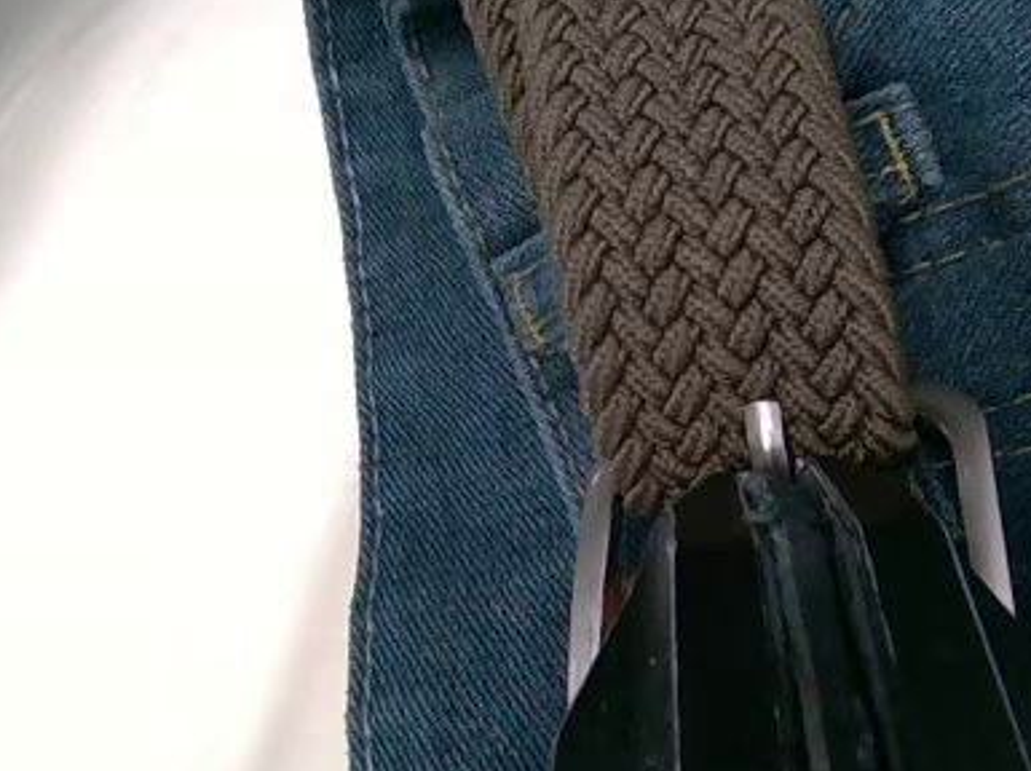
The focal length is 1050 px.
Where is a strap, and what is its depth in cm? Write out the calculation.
Location: (638, 4)
Endpoints: (525, 170), (833, 70)
Size in pixels = sqrt((833 - 525)**2 + (170 - 70)**2) = 324 px
Real size ~ 3.2 cm
Distance = focal length * real size / size in pixels = 1050 * 3.2 / 324 = 10.4 cm
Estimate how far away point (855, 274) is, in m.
0.09
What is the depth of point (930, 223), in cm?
10.9
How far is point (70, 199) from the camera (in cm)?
27.1
